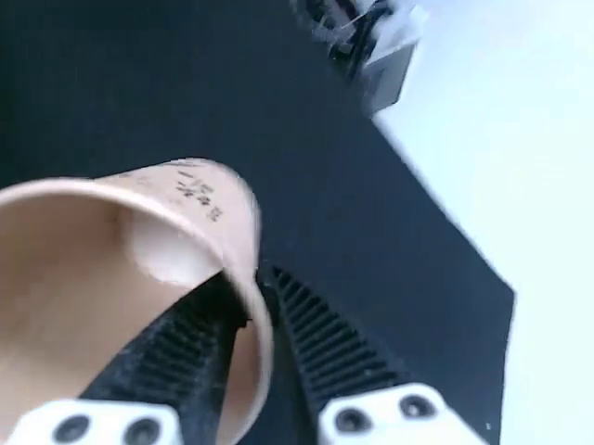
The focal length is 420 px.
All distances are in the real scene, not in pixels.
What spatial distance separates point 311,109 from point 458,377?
286mm

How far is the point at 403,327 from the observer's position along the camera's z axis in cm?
36.9

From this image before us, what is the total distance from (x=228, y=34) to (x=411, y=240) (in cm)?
24.3

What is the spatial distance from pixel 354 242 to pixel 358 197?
4.3cm

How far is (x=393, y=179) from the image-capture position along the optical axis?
408 millimetres

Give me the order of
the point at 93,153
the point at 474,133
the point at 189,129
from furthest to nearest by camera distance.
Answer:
1. the point at 474,133
2. the point at 189,129
3. the point at 93,153

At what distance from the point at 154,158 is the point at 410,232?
252mm

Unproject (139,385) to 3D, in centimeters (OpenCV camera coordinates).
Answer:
(-3.0, 3.4, 8.4)

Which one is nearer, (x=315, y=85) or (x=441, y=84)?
(x=315, y=85)

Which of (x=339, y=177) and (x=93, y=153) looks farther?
(x=339, y=177)

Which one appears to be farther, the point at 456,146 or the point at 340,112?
the point at 456,146

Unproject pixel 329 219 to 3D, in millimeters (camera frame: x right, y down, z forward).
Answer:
(31, 2, 343)

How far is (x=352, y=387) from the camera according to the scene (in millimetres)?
87

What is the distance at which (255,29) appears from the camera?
13.28 inches

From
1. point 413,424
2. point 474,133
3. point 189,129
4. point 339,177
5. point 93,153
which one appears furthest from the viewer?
point 474,133

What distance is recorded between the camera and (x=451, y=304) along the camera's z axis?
0.421m

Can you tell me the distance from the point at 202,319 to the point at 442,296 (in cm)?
35.6

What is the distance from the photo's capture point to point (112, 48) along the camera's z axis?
0.259m

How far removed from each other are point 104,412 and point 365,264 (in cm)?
29.7

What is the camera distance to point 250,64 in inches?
12.83

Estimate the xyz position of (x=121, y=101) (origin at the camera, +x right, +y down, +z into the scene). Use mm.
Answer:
(-103, -69, 255)

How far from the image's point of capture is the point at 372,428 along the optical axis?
7.5 centimetres

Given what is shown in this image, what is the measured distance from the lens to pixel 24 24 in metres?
0.230
